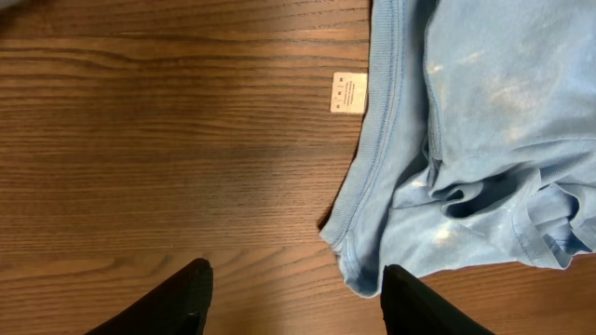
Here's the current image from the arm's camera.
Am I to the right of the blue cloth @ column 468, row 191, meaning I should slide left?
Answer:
no
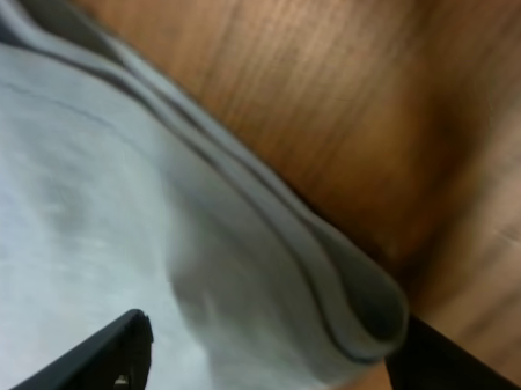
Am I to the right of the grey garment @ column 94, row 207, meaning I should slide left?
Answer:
yes
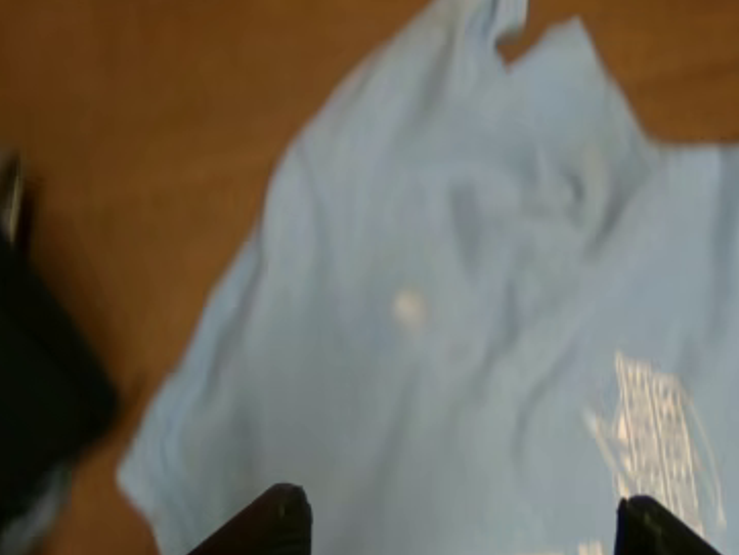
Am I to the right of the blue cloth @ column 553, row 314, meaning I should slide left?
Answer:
no
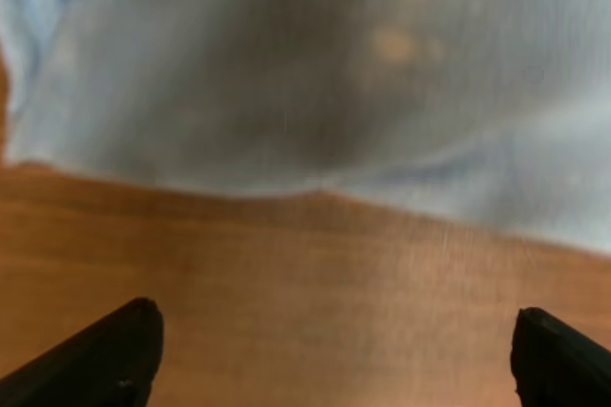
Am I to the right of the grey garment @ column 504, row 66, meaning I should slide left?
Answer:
no
